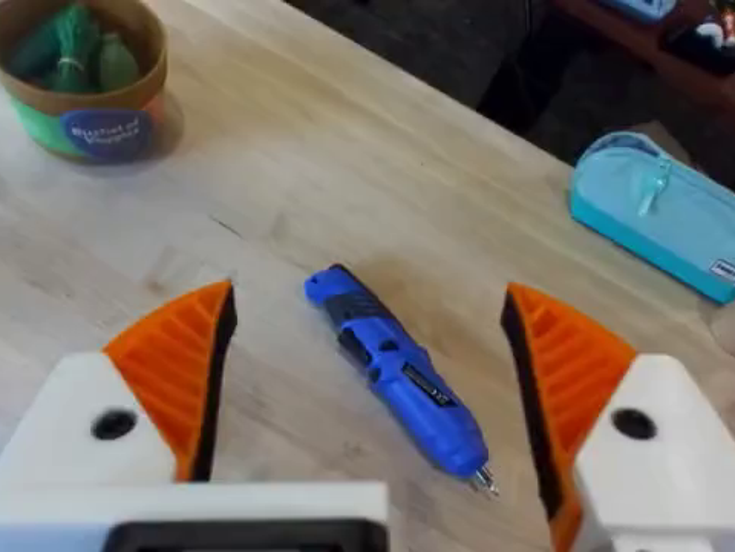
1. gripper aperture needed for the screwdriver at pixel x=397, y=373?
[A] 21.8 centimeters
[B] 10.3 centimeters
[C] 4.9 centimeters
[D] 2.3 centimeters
[C]
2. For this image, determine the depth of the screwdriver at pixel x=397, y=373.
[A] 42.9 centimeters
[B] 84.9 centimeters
[A]
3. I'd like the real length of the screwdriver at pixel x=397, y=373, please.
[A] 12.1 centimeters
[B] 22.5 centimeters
[B]
